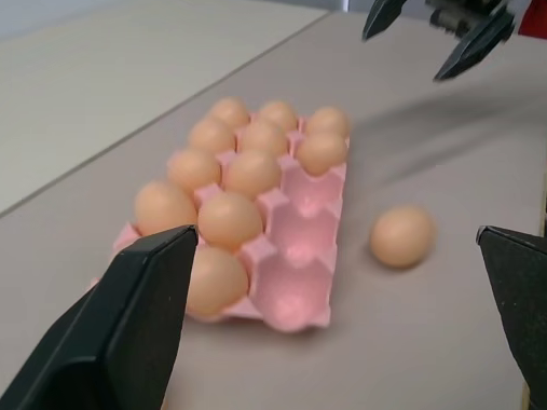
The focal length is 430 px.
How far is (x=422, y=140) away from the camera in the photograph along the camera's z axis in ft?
1.303

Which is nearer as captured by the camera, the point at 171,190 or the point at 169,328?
the point at 169,328

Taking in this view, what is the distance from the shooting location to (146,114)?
44.7cm

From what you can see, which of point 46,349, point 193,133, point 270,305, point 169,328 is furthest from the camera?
point 193,133

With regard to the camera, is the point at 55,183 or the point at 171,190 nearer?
the point at 171,190

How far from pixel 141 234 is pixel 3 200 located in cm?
14.4

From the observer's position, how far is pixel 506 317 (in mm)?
87

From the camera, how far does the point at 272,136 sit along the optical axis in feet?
1.090

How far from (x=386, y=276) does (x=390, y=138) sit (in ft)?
0.581

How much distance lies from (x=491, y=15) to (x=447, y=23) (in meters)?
0.034

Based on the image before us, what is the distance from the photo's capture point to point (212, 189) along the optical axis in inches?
11.54

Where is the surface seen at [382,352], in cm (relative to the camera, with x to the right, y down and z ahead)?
(5.9, 8.0, 22.3)

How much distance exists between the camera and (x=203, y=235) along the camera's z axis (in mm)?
256

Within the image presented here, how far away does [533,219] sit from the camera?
1.013 feet

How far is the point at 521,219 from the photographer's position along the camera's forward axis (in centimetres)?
30.9

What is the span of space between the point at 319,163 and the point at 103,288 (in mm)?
258

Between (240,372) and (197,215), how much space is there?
10.7 centimetres

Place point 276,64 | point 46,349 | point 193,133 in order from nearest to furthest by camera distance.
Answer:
1. point 46,349
2. point 193,133
3. point 276,64

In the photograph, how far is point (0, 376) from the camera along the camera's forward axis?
221 millimetres

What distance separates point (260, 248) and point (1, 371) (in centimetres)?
14.9

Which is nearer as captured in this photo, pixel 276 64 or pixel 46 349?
pixel 46 349

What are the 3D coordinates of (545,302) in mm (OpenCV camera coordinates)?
(50, 18, 74)

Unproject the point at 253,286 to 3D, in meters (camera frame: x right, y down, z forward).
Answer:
(-0.011, 0.046, 0.240)
